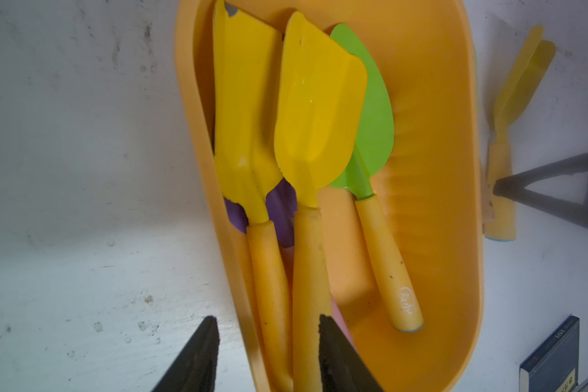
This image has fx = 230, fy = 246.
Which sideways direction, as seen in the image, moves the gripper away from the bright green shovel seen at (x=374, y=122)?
left
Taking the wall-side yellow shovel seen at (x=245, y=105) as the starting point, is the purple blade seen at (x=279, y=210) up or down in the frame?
down
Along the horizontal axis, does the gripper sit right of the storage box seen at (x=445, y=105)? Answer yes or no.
No.
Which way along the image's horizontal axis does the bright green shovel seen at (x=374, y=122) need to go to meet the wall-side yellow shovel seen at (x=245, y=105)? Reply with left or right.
left
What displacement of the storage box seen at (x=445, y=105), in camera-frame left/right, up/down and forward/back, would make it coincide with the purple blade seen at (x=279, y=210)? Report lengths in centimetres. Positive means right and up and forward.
-10.6, -6.3, 0.1
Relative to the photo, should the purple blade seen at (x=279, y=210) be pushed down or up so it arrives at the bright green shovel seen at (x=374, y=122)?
up
